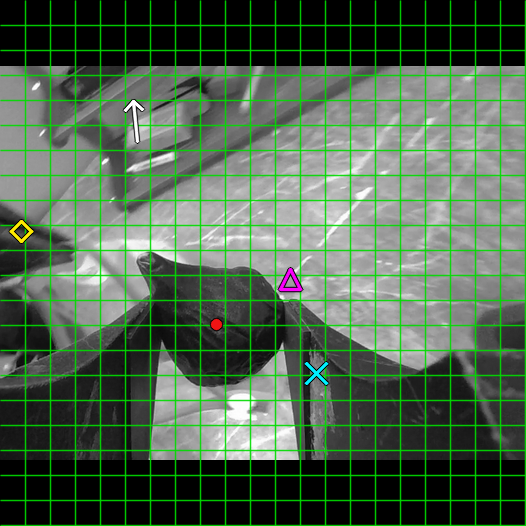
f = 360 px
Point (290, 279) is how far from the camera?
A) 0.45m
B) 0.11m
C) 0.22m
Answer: A
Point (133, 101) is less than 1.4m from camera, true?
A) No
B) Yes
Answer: B
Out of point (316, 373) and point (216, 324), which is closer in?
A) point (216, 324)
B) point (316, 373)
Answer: B
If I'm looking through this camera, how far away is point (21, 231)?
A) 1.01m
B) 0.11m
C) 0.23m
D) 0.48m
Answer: C
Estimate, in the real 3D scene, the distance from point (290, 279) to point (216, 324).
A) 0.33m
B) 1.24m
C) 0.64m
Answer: A
